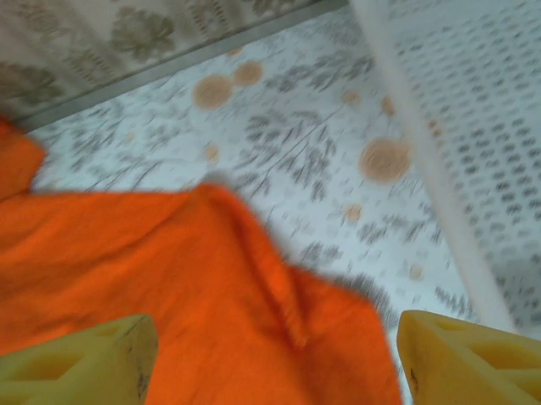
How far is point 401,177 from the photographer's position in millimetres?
275

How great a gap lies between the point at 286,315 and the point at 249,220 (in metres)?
0.08

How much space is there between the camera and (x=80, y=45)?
328mm

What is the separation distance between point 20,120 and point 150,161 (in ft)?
0.65

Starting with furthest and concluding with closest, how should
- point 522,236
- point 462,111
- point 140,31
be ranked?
point 140,31 → point 462,111 → point 522,236

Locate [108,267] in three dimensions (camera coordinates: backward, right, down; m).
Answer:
(-0.293, -0.147, 0.058)

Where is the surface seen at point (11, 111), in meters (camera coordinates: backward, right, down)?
(-0.379, -0.304, -0.105)

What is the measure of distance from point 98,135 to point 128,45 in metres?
0.10

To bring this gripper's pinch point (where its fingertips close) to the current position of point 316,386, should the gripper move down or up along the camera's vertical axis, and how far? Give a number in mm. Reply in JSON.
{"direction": "down", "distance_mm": 93}

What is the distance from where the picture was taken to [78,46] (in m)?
0.33

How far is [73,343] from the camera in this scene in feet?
0.24

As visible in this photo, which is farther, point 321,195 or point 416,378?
point 321,195

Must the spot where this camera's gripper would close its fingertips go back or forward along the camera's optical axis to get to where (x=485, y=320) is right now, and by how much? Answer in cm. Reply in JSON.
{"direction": "forward", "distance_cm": 5.5}

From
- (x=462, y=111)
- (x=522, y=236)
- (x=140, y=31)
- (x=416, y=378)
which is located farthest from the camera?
(x=140, y=31)

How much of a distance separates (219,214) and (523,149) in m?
0.25

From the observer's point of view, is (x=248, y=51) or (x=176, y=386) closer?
(x=176, y=386)

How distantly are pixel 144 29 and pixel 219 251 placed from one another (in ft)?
0.79

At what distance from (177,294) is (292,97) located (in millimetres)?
205

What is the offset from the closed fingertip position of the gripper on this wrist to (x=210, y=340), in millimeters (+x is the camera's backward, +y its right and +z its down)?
(-156, -49, 69)

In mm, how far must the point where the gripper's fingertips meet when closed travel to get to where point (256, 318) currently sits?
164

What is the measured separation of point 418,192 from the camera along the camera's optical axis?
0.27 meters

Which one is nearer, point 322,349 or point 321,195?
point 322,349

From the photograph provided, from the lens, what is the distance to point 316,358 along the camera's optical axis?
0.809 ft

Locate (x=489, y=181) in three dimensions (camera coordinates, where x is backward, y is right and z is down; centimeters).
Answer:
(-25.5, 16.9, -1.6)

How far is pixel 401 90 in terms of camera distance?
185mm

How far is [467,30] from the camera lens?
0.29m

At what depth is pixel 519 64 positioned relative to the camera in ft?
0.90
